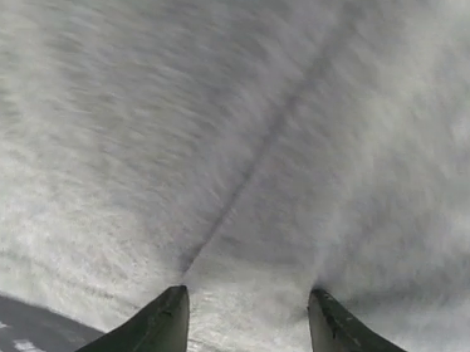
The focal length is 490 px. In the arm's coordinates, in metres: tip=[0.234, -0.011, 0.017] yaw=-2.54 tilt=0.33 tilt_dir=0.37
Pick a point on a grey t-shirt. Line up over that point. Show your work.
Grey t-shirt: at (398, 122)
Spot straight below the gripper: (254, 286)
Gap right in the image ~ 0.031 m
Gap up in the image ~ 0.061 m
Image right, in the arm's axes = (cos(yaw), sin(yaw)) = (cos(-2.54), sin(-2.54)) = (-0.824, -0.566)
Image up, in the arm's axes = (-sin(yaw), cos(yaw)) = (0.566, -0.824)
Move = gap right * image right + gap up * image up = 0.031 * (-0.824, -0.566) + 0.061 * (0.566, -0.824) = (0.009, -0.068) m
New position = tip + move = (0.234, -0.011) + (0.009, -0.068) = (0.243, -0.079) m
Length of the move = sqrt(0.009**2 + (-0.068)**2) = 0.069 m
Already lined up (within 0.02 m)? 0.069 >= 0.02, so no
